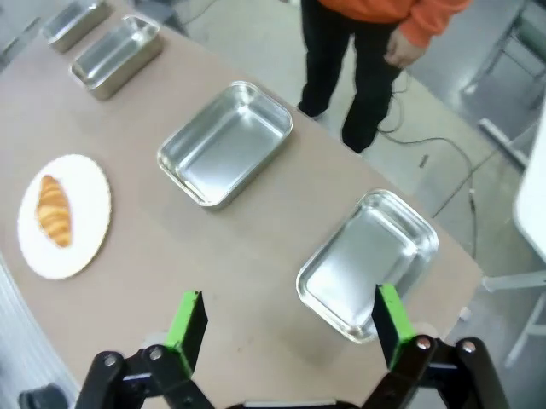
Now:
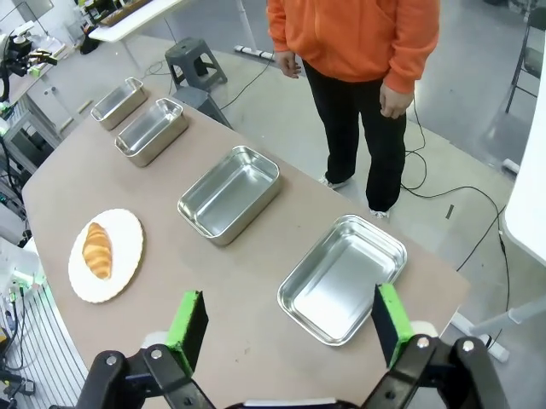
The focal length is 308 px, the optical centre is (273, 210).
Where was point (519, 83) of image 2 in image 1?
[507, 50]
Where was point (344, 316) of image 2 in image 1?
[361, 302]
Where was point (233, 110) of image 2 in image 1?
[196, 27]
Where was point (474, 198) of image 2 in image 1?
[449, 151]
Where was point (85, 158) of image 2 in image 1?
[34, 88]
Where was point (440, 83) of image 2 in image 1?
hidden
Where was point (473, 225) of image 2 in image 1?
[445, 179]
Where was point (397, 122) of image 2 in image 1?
[398, 70]
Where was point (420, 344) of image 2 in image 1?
on the gripper
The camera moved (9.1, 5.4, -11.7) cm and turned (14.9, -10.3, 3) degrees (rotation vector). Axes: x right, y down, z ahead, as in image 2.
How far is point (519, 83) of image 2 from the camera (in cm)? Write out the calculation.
In image 1: (507, 50)
Lens distortion: too large to triangulate
Depth ≈ 168.4 cm
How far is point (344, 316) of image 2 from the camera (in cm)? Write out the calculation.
In image 1: (361, 302)
Lens distortion: too large to triangulate
Depth ≈ 45.2 cm
